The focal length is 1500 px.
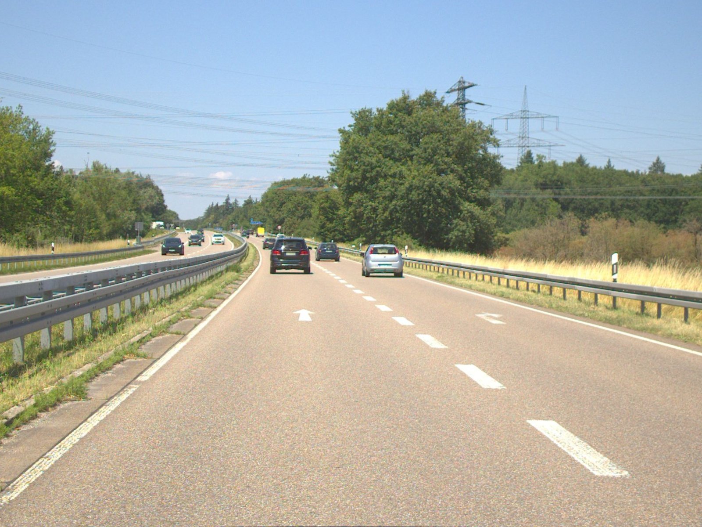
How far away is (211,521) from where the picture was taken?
824 centimetres

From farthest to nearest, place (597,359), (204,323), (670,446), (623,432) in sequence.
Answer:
(204,323)
(597,359)
(623,432)
(670,446)

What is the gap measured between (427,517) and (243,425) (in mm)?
4240

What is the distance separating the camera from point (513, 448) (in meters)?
11.3

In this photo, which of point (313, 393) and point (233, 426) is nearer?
point (233, 426)

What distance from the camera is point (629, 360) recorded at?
66.5 ft

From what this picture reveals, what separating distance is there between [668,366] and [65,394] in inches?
348

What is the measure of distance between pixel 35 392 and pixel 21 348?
11.7ft

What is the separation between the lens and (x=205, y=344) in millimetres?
22217

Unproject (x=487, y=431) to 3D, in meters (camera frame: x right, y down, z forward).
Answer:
(1.12, 1.36, 12.35)

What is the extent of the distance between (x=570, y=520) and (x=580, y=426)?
451 centimetres

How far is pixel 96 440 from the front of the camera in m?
11.4

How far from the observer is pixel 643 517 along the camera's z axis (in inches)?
337

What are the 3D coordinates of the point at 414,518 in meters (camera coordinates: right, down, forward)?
(0.35, 1.40, 8.34)

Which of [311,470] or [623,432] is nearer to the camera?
[311,470]

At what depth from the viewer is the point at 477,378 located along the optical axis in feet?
56.4

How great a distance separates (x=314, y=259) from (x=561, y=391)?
5432cm

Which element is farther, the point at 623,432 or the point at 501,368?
the point at 501,368

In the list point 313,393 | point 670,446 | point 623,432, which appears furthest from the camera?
point 313,393

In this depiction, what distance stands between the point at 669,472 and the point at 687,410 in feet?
13.3

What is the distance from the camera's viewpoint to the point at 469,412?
45.1ft

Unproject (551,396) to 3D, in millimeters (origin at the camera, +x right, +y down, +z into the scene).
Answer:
(2041, 1345, 15320)

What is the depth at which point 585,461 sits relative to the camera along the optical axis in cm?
1072
